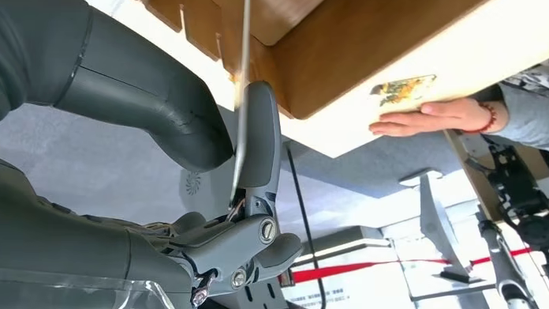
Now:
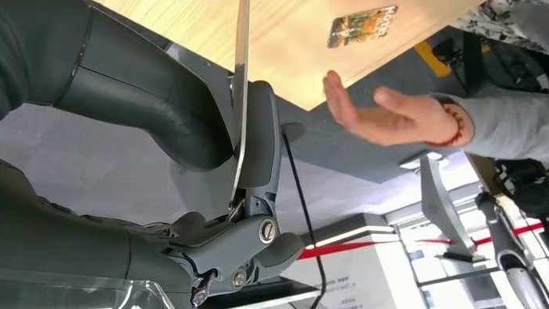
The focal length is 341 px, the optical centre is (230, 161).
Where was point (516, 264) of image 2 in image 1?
[517, 294]
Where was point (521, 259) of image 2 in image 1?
[523, 290]
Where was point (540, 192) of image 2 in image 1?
[544, 226]
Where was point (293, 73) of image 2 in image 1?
[325, 129]
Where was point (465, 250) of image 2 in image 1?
[462, 270]
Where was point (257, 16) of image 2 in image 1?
hidden
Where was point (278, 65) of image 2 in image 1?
[313, 122]
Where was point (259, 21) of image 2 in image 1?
hidden
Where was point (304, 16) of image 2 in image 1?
hidden
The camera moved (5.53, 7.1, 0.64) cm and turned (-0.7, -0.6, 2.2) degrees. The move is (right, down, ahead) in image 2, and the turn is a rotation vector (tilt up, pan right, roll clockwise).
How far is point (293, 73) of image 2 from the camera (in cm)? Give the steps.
In image 1: (325, 129)
Lens distortion: small
With the camera's turn undone = (325, 129) rotated by (0.7, 0.6, -2.2) degrees = (328, 121)
Shift in y = 121 - 73 = 48 px
Pixels from centre = 121 - 161 = -40 px
Depth = (focal length * move down - pixels from centre * move ahead) / shift = (341 * 7.1 - (-40) * 0.64) / 48 = (2421.1 - (-25.6)) / 48 = 2446.7 / 48 = 51.0 cm
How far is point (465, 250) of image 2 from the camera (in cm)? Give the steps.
In image 1: (462, 270)
Lens distortion: small
With the camera's turn undone = (462, 270) rotated by (0.7, 0.6, -2.2) degrees = (470, 257)
Shift in y = 257 - 250 = 7 px, too small to triangulate
Depth: about 323.2 cm
